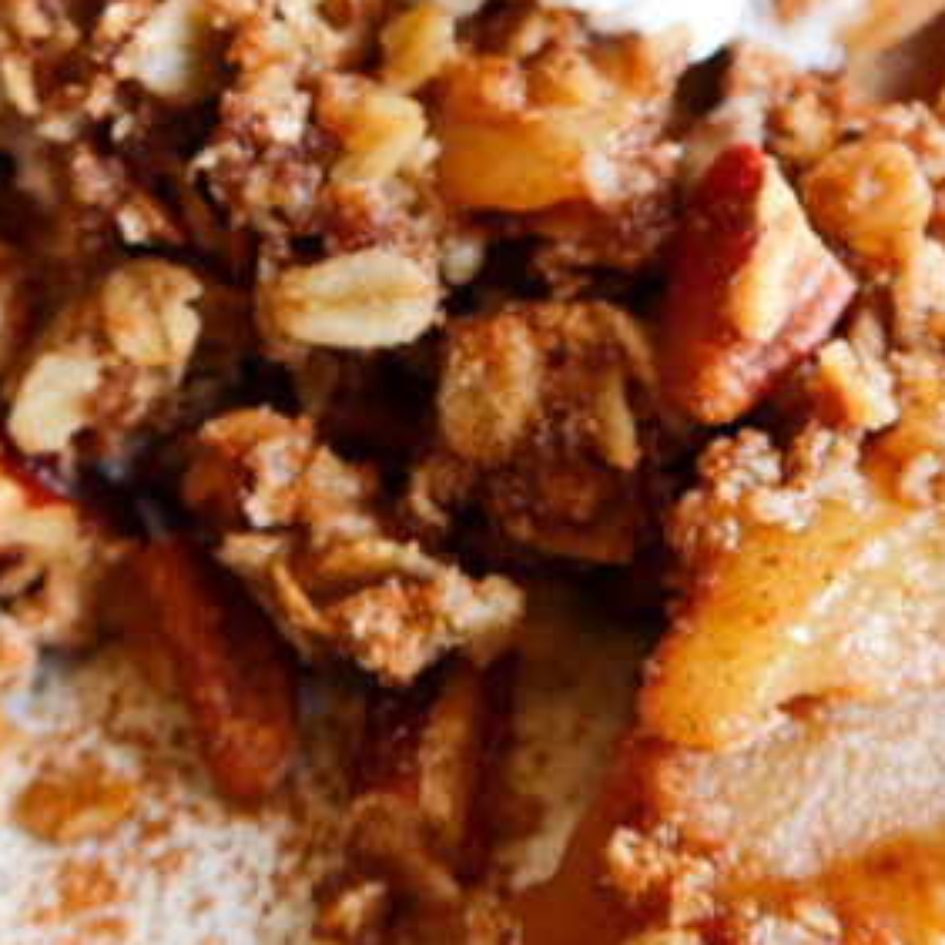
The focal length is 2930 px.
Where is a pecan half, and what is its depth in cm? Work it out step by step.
Position in the image: (742, 289)
Opposite edges: (718, 420), (765, 155)
Size in the image = sqrt((765 - 718)**2 + (420 - 155)**2) = 269 px
Actual size ~ 1.7 cm
Distance from the camera = focal length * actual size / size in the image = 2930 * 1.7 / 269 = 18.5 cm
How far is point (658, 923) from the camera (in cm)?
17.3
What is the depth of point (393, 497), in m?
0.197
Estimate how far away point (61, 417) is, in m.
0.196
